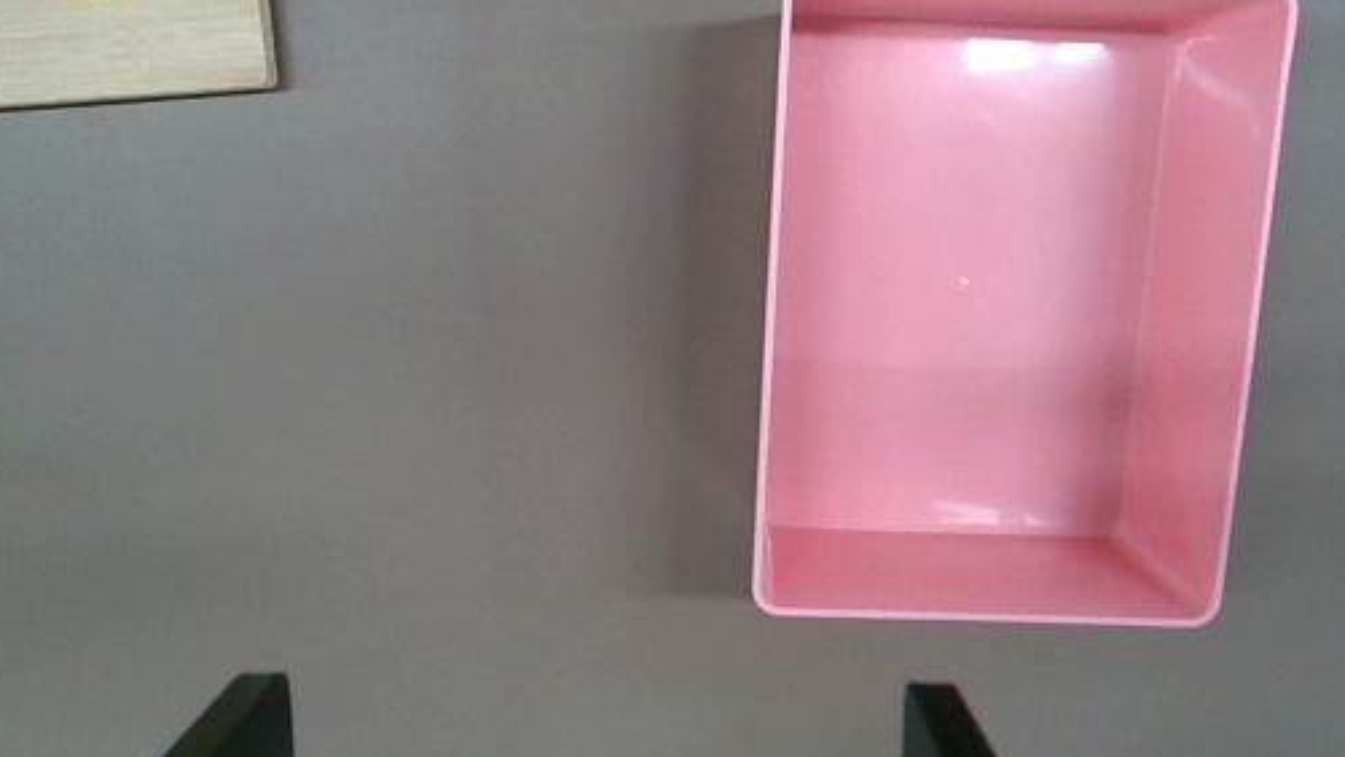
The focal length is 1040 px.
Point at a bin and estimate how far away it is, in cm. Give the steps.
Pixel: (1230, 320)
Edges: (766, 285), (1257, 308)
Apparent size = sqrt((1257 - 766)^2 + (308 - 285)^2) = 492 px
Real size ≈ 25.2 cm
Distance from the camera = focal length * real size / apparent size = 1040 * 25.2 / 492 = 53.3 cm
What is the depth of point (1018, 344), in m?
0.607
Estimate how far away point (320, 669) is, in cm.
63.5
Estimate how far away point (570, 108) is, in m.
0.585
